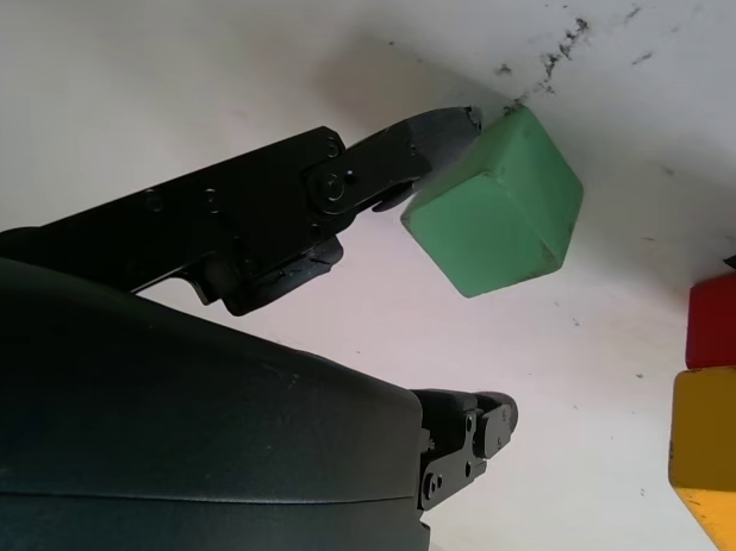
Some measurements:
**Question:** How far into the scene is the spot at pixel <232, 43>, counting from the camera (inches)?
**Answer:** Approx. 9.2 inches

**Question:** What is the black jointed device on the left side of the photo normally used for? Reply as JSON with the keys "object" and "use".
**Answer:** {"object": "robot gripper", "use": "grasping and moving objects"}

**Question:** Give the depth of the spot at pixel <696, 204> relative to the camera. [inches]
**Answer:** Approx. 6.9 inches

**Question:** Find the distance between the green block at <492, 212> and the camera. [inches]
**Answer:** Approx. 6.5 inches

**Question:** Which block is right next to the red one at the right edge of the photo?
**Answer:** The yellow block is right next to the red one.

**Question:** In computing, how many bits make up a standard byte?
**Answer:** Eight bits

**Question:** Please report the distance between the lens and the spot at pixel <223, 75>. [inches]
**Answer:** Approx. 9.8 inches

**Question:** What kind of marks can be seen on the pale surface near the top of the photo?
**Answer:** There are dark, irregular smudges or specks on the pale surface.

